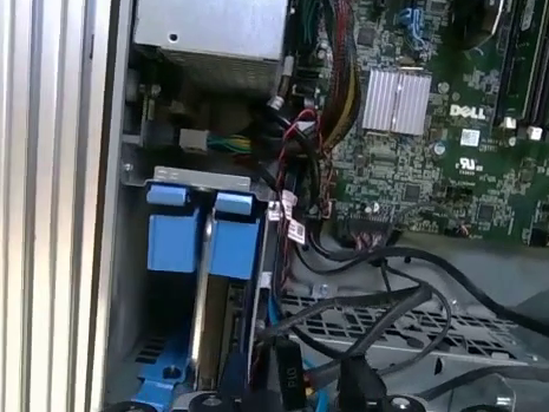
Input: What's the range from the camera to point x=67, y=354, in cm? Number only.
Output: 38.7
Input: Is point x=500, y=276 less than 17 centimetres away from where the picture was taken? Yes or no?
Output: no
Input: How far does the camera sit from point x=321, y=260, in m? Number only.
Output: 0.364
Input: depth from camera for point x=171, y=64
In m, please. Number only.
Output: 0.230
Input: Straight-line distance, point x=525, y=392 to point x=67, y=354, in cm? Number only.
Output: 34.9
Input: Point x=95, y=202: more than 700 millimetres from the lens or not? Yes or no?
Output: no
